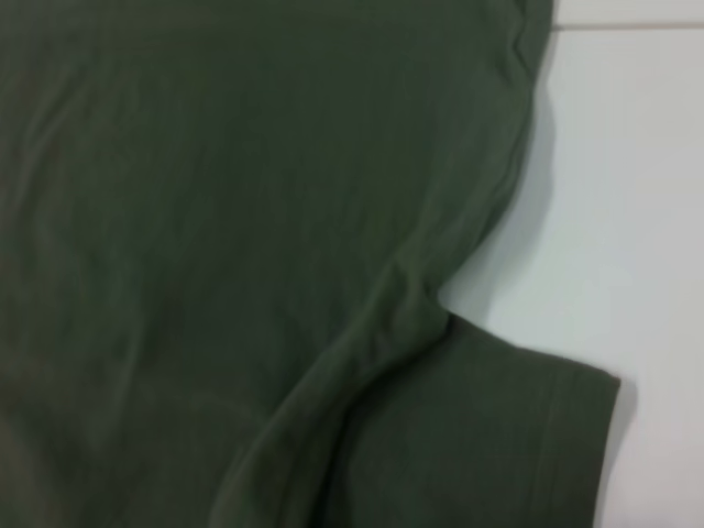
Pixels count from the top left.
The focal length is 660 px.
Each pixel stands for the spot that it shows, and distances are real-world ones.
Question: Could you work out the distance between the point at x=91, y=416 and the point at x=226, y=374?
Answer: About 5.9 centimeters.

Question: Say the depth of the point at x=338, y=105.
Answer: It's 32.3 centimeters away.

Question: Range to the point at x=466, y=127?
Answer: That's 29.6 centimeters.

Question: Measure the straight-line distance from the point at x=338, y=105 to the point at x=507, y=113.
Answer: About 8.2 centimeters apart.

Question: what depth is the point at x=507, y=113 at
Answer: 29.2 centimeters.

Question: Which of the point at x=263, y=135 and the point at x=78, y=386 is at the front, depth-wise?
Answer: The point at x=78, y=386 is nearer.

